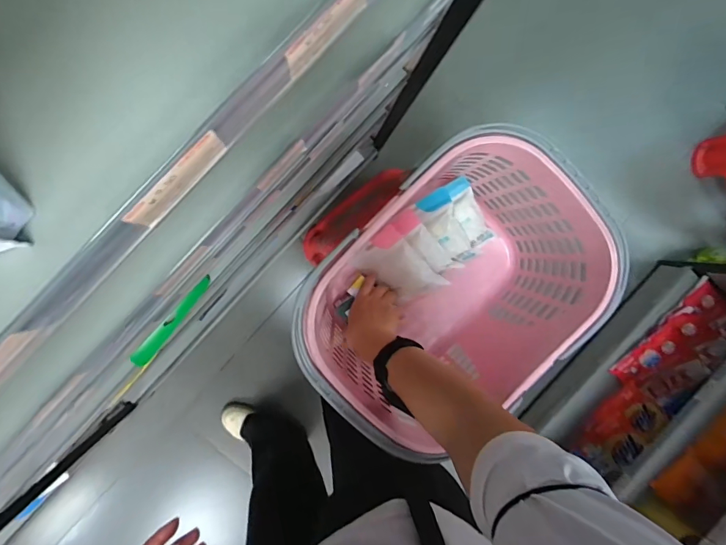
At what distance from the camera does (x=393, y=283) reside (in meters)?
0.710

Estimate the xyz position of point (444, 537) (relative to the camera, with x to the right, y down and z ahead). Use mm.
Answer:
(80, 260, 419)

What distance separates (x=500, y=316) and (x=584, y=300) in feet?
0.521

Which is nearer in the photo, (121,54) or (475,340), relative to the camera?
(121,54)

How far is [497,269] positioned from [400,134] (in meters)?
0.527

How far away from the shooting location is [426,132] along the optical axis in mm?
1125

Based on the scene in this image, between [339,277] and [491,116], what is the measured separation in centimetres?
158.0

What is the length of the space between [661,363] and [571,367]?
244 mm

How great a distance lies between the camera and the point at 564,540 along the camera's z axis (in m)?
0.229

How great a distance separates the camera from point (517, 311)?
0.703 meters

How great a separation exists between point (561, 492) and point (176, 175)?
0.292 m

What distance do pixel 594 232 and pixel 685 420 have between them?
0.697 metres

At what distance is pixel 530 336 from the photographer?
2.158 ft

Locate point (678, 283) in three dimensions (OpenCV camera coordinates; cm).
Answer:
(90.9, 3.3, 123.4)

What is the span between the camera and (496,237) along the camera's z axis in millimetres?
758

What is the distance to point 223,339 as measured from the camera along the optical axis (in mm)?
1290

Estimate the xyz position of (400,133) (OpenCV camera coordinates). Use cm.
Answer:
(9.9, -36.7, 113.3)

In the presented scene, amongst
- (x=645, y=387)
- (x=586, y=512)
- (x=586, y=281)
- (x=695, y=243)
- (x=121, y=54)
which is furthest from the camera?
(x=695, y=243)

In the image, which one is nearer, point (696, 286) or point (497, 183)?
point (497, 183)

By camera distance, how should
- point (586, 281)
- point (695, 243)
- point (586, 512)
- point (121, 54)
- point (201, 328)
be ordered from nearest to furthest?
point (121, 54) < point (586, 512) < point (586, 281) < point (201, 328) < point (695, 243)

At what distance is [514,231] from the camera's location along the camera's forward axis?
29.18 inches

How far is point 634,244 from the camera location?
4.737 feet

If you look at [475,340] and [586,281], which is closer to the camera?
[586,281]
